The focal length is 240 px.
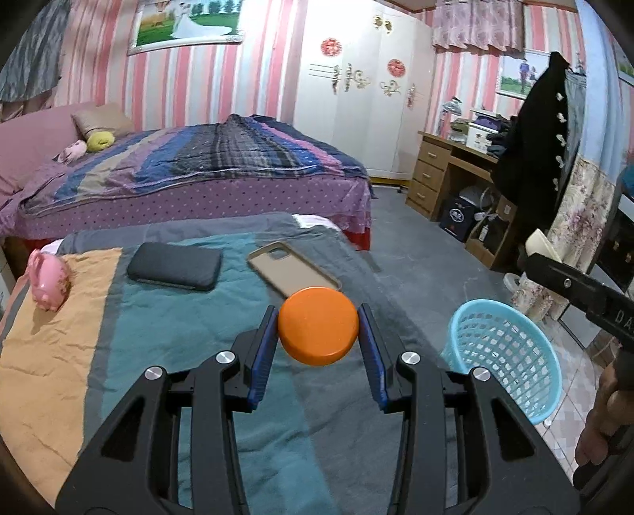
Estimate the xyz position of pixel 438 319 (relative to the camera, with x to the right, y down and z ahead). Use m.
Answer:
(0.556, 0.307, 0.998)

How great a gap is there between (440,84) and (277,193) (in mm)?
2587

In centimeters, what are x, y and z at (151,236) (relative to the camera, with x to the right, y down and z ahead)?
(-30.3, -2.9, 37.4)

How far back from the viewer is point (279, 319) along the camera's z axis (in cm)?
10.5

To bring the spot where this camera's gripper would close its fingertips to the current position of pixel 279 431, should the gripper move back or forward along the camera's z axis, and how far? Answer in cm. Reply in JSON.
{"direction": "forward", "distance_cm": 4.4}

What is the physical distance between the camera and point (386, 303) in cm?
32.5

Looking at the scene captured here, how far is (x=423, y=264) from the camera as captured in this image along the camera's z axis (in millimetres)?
1378

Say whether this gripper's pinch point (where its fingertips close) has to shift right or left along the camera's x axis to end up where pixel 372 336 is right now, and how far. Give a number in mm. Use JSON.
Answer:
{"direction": "right", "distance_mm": 22}

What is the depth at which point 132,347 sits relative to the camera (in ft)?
0.701

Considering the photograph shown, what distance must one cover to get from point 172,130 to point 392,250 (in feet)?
6.569

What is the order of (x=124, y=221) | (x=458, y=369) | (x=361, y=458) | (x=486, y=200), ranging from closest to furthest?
(x=361, y=458) < (x=458, y=369) < (x=124, y=221) < (x=486, y=200)

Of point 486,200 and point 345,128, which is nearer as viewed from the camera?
point 486,200

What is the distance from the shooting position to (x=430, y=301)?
1.095 m

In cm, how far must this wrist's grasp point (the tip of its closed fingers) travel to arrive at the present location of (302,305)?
2.4

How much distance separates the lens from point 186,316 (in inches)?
10.66

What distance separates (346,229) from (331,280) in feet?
2.511

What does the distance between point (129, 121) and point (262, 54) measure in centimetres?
162.1

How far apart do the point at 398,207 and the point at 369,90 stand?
48.51 inches

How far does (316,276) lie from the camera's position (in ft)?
1.180

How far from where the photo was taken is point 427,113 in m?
2.330

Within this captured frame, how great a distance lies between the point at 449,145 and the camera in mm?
1642

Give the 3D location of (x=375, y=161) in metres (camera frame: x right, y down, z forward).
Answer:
(0.630, -0.986, 2.473)

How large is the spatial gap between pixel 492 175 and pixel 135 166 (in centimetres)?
196.7

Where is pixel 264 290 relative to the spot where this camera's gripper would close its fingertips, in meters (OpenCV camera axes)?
(-0.071, 0.018, 0.198)

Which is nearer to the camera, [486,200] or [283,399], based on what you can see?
[283,399]

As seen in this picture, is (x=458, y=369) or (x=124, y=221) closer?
(x=458, y=369)

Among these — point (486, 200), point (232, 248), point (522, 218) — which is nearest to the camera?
point (232, 248)
